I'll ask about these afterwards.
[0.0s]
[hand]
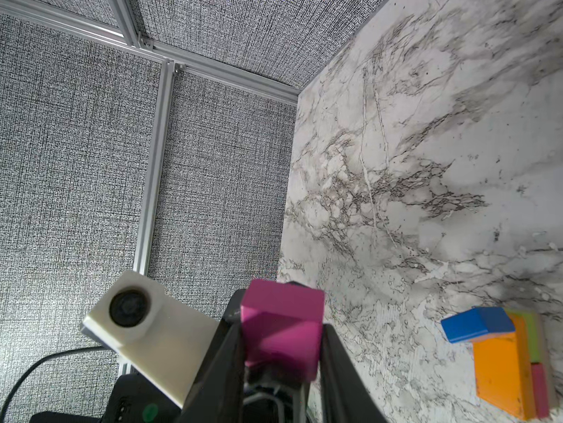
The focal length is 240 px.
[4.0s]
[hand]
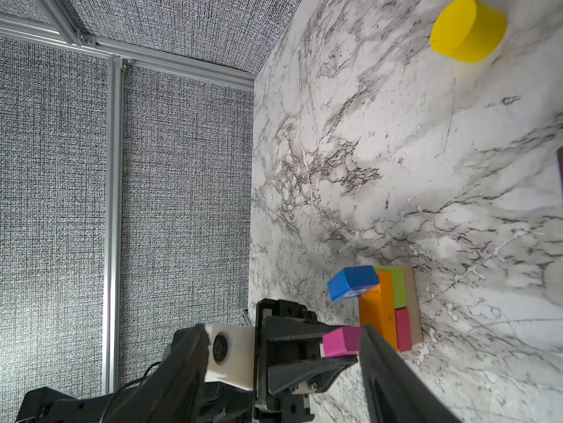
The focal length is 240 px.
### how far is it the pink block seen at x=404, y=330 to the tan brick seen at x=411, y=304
Measured point to point, the pink block seen at x=404, y=330 and the tan brick seen at x=411, y=304 are 0.021 meters apart.

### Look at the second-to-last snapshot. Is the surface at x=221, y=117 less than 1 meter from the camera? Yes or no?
Yes.

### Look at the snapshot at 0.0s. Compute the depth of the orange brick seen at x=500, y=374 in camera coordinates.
The camera is separated from the orange brick seen at x=500, y=374 by 0.163 meters.

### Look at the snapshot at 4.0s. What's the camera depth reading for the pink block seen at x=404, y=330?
Seen from the camera, the pink block seen at x=404, y=330 lies at a depth of 0.193 meters.

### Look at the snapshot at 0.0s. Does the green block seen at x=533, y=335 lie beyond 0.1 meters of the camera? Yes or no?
Yes.

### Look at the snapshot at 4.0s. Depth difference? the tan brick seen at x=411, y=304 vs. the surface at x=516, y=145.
Relative to the camera, the tan brick seen at x=411, y=304 is deeper than the surface at x=516, y=145 by 0.059 meters.

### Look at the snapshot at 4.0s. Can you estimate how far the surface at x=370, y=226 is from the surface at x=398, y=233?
Straight-line distance, the surface at x=398, y=233 to the surface at x=370, y=226: 0.038 meters.

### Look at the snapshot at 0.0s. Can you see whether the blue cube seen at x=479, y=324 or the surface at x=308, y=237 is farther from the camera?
Between the blue cube seen at x=479, y=324 and the surface at x=308, y=237, the greater distance from the camera belongs to the surface at x=308, y=237.

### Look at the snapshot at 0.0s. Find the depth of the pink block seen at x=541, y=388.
Relative to the camera, the pink block seen at x=541, y=388 sits at a depth of 0.160 meters.

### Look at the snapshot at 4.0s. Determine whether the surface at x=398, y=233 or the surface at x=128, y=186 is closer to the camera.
Of the surface at x=398, y=233 and the surface at x=128, y=186, nearest the camera position is the surface at x=398, y=233.

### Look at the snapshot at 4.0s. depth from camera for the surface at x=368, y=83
The estimated depth of the surface at x=368, y=83 from the camera is 0.264 meters.

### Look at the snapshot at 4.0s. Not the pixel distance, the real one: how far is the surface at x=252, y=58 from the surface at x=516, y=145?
The distance from the surface at x=252, y=58 to the surface at x=516, y=145 is 0.707 meters.

